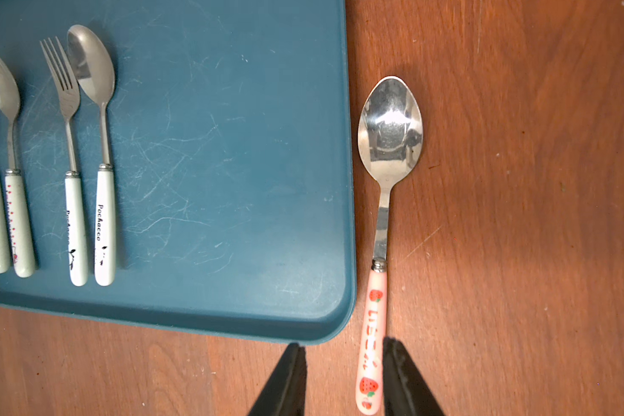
Prompt: To line the hand up with the fork seen at (58, 61), how far left or right, and how far up or down, in mm? Reply in plain English.
Response: Correction is 228 mm left and 77 mm up.

Prompt: to point at the blue tray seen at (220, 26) how must the gripper move in left right and up down
[mm] Reply in plain English.
Response: Shift it 84 mm left and 97 mm up.

Prompt: Looking down the gripper's axis, how far ahead of the tips is the blue tray, in mm? Reply in plain English.
Response: The blue tray is 147 mm ahead.

Prompt: fingertips to the spoon seen at (390, 127), forward component along the tool axis only, in mm? Reply in plain English.
Response: Around 82 mm forward.

Prompt: how far is the spoon seen at (390, 127) off the gripper line vertically in the hand cam
[mm] Reply in plain English.
Response: Offset is 52 mm up.

